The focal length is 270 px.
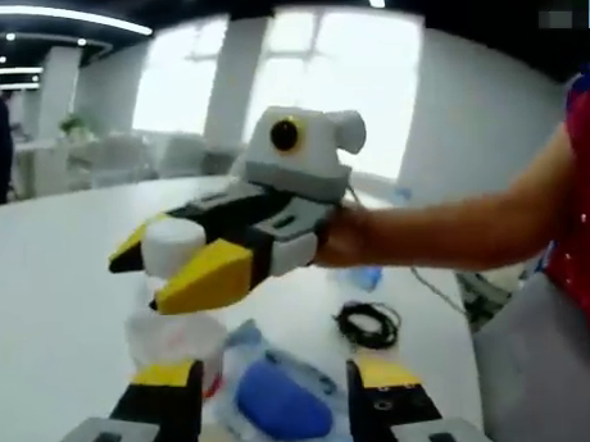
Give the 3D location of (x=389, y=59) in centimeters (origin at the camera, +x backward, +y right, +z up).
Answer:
(-226.2, 96.0, 162.2)

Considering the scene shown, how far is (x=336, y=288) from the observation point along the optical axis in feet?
1.69

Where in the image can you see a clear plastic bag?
[285,404]

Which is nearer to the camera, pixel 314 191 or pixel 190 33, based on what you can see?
pixel 314 191

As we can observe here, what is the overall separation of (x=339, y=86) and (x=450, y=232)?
8.822 feet

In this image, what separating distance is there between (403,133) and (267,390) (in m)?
2.57

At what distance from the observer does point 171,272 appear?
0.382 feet

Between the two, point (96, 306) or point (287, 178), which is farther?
point (96, 306)

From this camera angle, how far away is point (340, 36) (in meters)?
2.41

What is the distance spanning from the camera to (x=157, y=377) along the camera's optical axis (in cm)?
7.8

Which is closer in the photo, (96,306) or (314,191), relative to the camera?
(314,191)

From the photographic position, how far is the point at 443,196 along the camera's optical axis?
2.22 metres

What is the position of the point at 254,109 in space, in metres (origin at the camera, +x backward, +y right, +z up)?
(-2.960, -0.445, 1.303)

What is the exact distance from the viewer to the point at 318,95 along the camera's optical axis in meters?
2.64

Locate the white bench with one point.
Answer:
(18, 318)

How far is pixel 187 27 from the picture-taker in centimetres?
314.3

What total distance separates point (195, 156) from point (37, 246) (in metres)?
2.40

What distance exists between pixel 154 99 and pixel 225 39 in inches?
60.14

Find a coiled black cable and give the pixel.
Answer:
(368,323)

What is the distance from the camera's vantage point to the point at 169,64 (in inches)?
132.69
